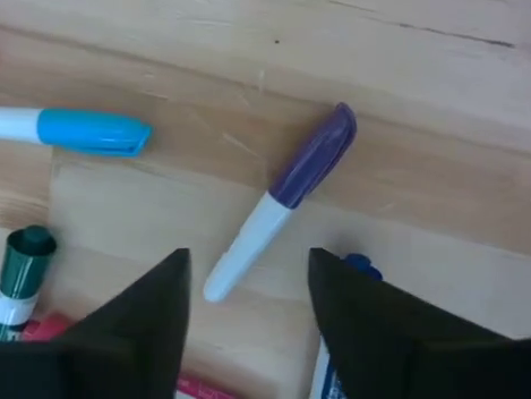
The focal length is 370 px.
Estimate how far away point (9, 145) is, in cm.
14.0
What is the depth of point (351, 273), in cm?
8.6
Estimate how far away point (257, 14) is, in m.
0.118
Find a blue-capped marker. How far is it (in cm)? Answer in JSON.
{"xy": [36, 126], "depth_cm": 12.6}
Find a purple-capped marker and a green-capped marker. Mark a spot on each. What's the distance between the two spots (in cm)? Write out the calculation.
Purple-capped marker: at (287, 200), depth ≈ 12.8 cm
Green-capped marker: at (18, 279), depth ≈ 14.2 cm
Difference in the image plane ≈ 10.6 cm
Depth difference = 14.2 − 12.8 = 1.4 cm
Straight-line distance = √(difference in the image plane² + depth difference²) = √(10.6² + 1.4²) = 10.7 cm
